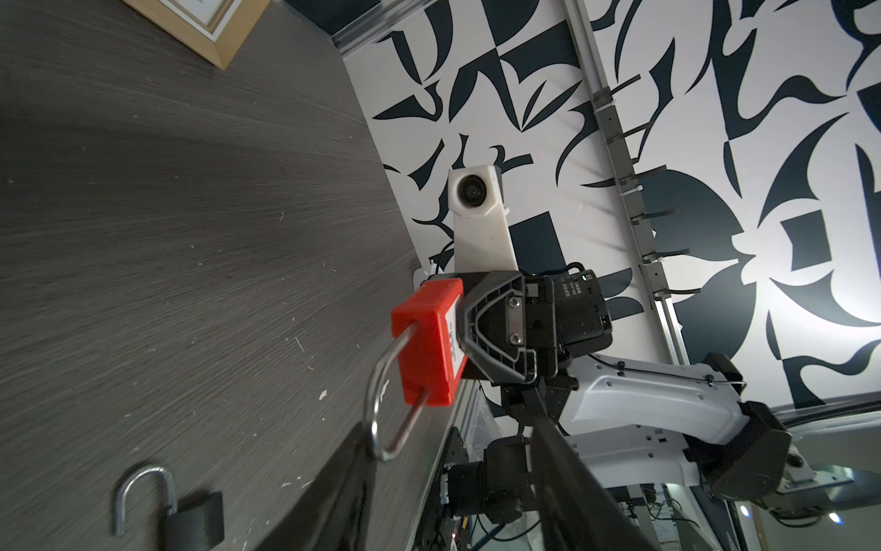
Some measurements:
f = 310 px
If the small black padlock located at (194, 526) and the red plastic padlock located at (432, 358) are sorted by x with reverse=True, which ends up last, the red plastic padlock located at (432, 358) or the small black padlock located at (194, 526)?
The small black padlock.
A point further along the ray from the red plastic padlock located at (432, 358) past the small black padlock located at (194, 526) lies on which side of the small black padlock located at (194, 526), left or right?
Left.
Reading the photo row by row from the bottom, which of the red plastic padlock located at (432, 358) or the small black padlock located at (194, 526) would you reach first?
The small black padlock.
